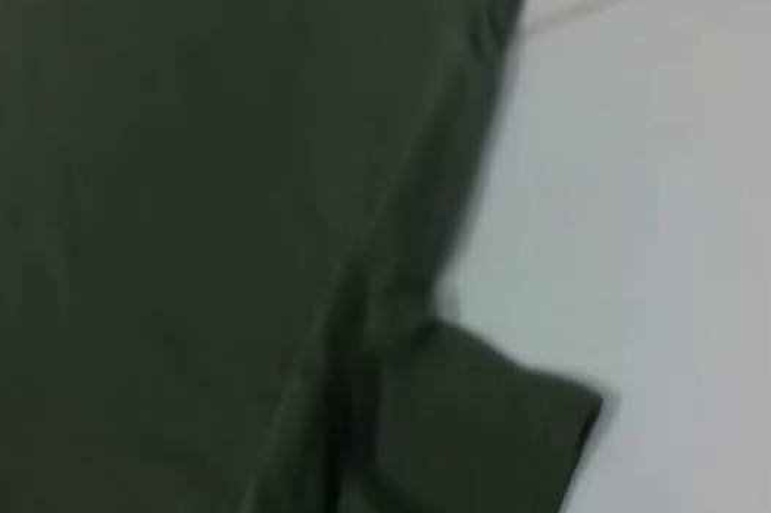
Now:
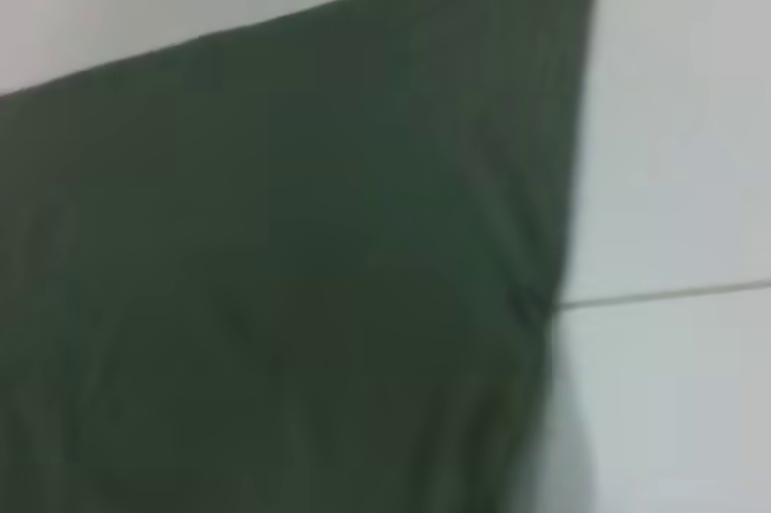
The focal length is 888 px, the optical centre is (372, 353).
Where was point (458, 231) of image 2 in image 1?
out of view
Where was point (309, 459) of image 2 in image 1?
[299, 225]
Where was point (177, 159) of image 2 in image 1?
out of view
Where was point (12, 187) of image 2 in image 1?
[5, 40]
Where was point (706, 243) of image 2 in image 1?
out of view
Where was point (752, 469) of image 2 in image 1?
[723, 137]
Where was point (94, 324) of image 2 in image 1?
[93, 147]
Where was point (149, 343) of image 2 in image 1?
[144, 153]
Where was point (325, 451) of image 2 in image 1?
[313, 215]
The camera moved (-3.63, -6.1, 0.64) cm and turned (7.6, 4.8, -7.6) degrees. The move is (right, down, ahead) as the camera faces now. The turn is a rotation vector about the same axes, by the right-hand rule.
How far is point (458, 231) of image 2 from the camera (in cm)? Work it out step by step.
Same point in image 1: out of view, so can't triangulate
Depth by eye ≈ 46.7 cm
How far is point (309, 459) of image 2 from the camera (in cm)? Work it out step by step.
Same point in image 1: (299, 225)
Lens distortion: small
Corrected for the turn = (299, 225) rotated by (-7.6, -4.8, 7.6) degrees = (235, 329)
Shift in y = 329 − 459 = -130 px
Pixels from centre = 329 − 353 = -24 px
Depth = (focal length × move down − pixels from centre × move ahead) / shift = (888 × (-6.1) − (-24) × 0.64) / (-130) = (-5416.8 − (-15.36)) / (-130) = -5401.44 / (-130) = 41.5 cm
